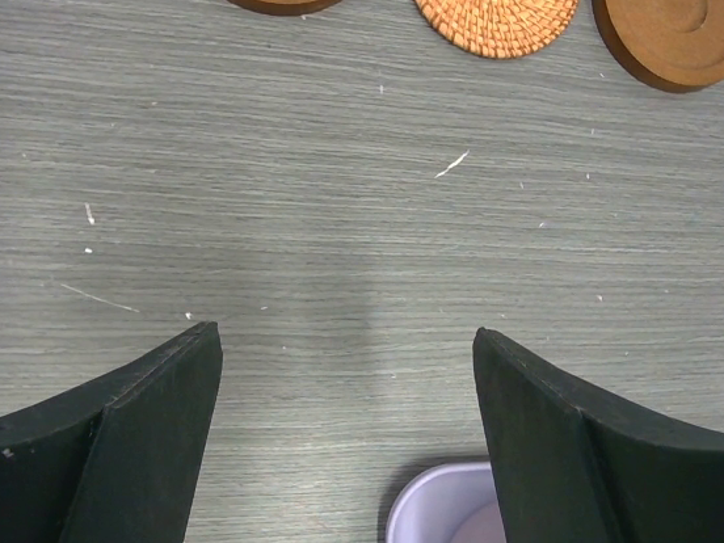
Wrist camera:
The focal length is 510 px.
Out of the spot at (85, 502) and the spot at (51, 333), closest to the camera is the spot at (85, 502).
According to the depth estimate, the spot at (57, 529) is 0.066 metres from the camera.
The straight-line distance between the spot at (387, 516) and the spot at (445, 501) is 0.030 metres.
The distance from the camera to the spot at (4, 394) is 0.228 metres.
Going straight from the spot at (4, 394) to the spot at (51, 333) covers 0.033 metres.
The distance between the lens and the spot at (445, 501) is 0.260 metres.
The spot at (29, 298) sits 0.233 metres from the camera.
